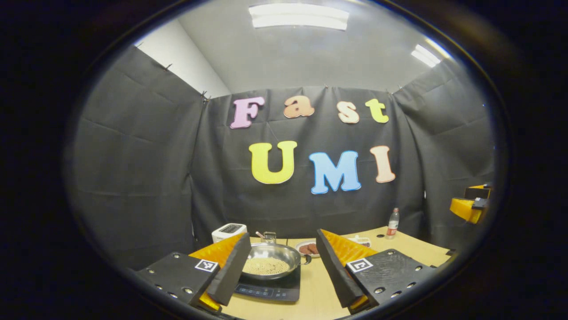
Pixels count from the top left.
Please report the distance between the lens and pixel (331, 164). 1.000 metres
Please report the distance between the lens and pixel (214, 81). 2.115 metres
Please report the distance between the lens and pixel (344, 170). 0.982 metres
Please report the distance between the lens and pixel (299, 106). 1.168 metres
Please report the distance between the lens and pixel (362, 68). 1.826 metres
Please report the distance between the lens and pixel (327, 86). 1.220 metres
